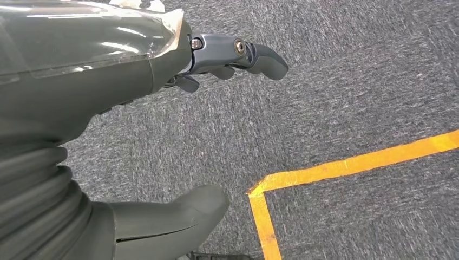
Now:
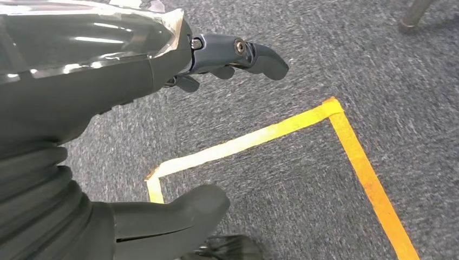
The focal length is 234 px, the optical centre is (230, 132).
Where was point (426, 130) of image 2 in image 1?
hidden
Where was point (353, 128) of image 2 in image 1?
hidden
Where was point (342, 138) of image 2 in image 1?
hidden
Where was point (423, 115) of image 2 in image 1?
hidden
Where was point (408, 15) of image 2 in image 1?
hidden
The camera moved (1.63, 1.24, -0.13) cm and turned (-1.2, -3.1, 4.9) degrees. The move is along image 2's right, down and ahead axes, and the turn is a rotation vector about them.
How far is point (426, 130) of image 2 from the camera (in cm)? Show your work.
Same point in image 1: hidden, so can't triangulate
Depth by eye ~ 50.7 cm
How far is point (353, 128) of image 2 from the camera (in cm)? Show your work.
Same point in image 1: hidden, so can't triangulate
Depth by eye ~ 52.8 cm
